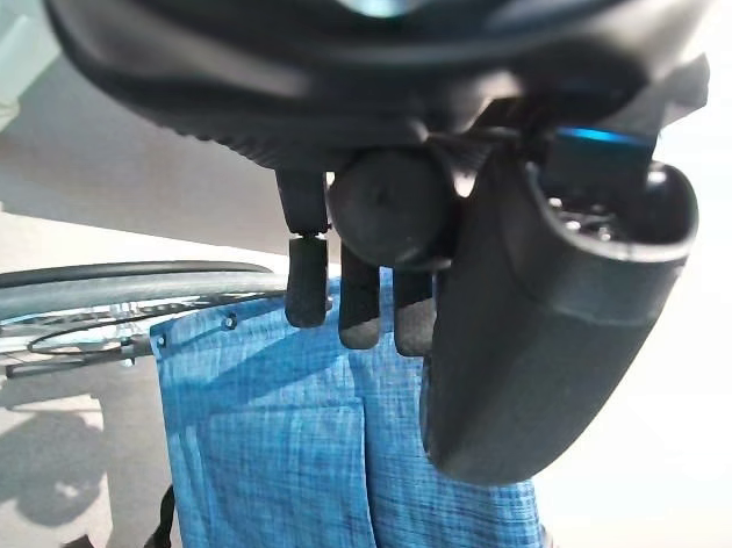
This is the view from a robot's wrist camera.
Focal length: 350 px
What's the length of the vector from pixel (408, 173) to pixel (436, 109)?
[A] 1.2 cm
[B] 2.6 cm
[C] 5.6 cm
A
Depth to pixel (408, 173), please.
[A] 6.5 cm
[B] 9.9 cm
A
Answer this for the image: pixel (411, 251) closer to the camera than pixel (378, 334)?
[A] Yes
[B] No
A
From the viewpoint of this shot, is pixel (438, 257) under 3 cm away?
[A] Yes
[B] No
B
